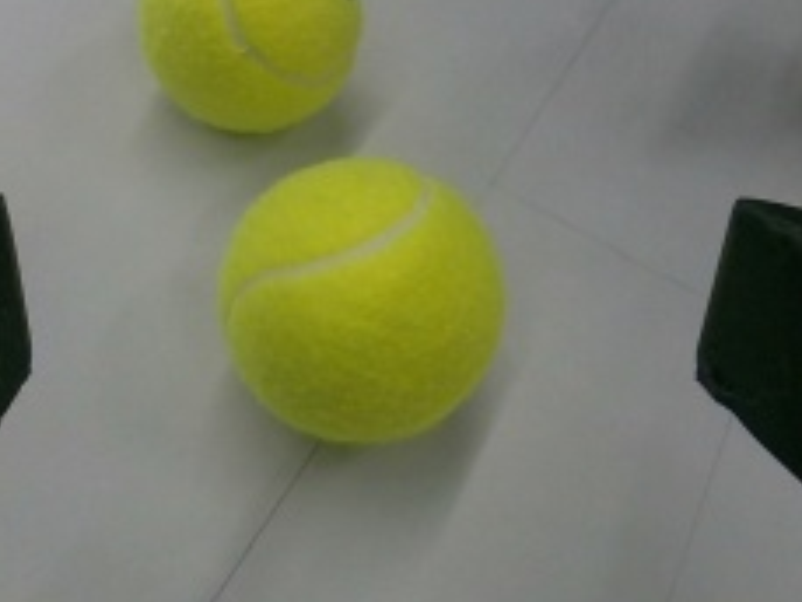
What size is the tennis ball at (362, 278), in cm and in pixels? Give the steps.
Real size ≈ 6.2 cm
Opposite edges: (362, 159), (362, 442)
Size in the image = 442 − 159 = 283 px
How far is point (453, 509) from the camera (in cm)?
19.1
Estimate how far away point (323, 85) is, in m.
0.22
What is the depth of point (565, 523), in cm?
19.2
